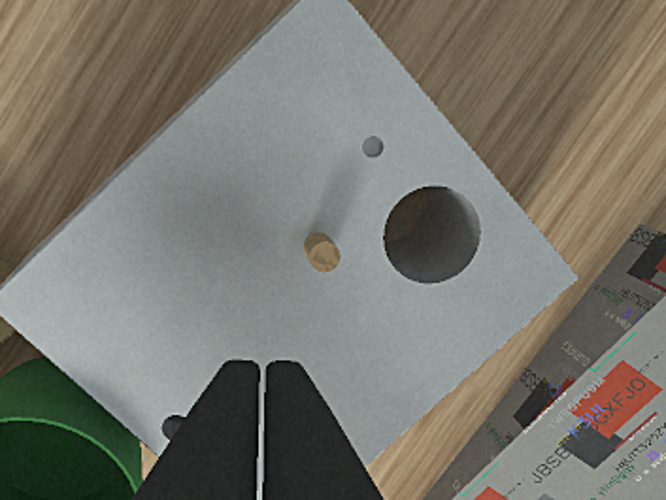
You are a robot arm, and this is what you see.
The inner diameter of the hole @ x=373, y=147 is 7 millimetres.
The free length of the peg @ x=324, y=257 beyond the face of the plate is 15 millimetres.
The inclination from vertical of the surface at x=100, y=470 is 90 deg.
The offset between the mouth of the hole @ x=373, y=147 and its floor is 6 millimetres.
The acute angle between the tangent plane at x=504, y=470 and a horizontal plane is 14 deg.
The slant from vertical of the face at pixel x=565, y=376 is 1 deg.
